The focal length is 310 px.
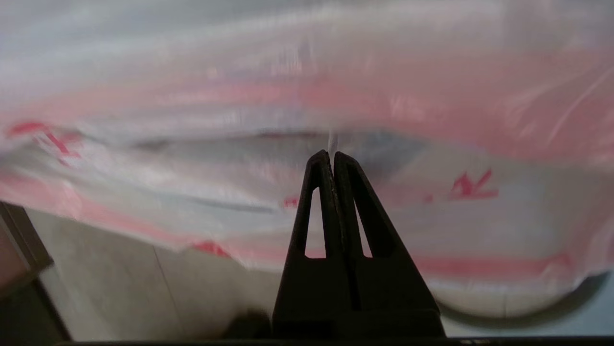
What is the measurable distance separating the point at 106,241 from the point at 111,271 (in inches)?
3.04

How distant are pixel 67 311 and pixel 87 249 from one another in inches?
8.88

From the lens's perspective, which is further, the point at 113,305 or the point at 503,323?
the point at 113,305

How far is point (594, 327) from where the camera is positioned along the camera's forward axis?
42.3 centimetres

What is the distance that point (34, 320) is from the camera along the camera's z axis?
693 millimetres

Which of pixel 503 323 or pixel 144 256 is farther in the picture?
pixel 144 256

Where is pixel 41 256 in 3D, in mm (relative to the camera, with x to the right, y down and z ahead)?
(-589, 184, 671)

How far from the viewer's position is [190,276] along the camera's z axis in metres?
0.598

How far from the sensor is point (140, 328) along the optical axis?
0.697 meters

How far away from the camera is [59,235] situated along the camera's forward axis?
657mm

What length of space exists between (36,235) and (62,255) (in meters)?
0.070

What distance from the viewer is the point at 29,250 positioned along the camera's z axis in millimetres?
658

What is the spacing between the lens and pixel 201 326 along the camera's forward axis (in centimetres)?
64.4

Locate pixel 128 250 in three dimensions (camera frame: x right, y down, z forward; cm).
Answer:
(-36.2, 15.5, 61.6)

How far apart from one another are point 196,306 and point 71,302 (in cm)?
34.9

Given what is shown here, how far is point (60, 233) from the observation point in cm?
65.5

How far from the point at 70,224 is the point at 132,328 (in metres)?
0.276

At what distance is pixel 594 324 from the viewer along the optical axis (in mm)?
423

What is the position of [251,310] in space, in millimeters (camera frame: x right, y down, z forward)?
(-109, 263, 588)

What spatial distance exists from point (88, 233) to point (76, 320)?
0.939ft
